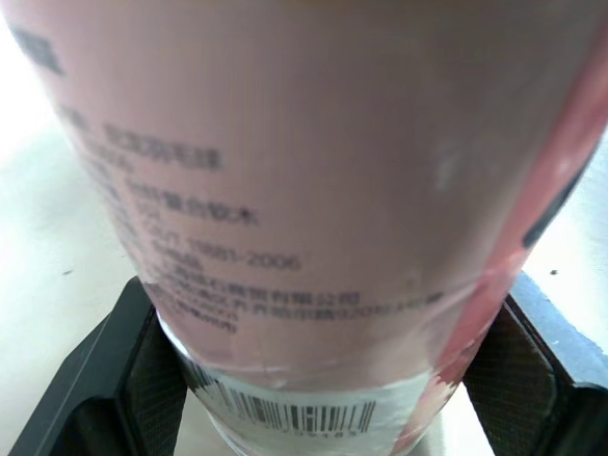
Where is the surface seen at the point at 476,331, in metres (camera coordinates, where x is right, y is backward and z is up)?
(0.026, -0.062, -0.016)

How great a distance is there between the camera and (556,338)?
62 mm

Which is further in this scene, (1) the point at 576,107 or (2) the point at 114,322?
(2) the point at 114,322

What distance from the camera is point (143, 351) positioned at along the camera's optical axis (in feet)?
0.204

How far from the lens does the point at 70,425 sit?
55mm

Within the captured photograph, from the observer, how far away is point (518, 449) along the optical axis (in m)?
0.066

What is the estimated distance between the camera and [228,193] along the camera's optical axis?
0.138 ft

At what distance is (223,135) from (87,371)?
0.145ft

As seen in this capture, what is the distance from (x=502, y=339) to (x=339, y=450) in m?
0.032

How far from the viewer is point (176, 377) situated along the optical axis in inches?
2.87

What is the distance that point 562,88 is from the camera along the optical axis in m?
0.041

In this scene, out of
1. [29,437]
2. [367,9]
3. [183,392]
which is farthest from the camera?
[183,392]

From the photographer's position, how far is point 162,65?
0.036 m

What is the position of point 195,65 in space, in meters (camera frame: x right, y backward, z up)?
(-0.009, -0.035, 0.014)

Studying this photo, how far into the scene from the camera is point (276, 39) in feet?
0.109

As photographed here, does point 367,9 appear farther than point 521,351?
No

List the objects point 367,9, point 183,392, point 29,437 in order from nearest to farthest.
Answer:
point 367,9, point 29,437, point 183,392

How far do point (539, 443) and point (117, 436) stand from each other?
2.51 inches

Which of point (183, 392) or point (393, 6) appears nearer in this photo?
point (393, 6)

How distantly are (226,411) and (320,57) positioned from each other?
56 mm

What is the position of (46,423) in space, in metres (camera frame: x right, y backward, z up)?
(-0.036, -0.055, -0.027)
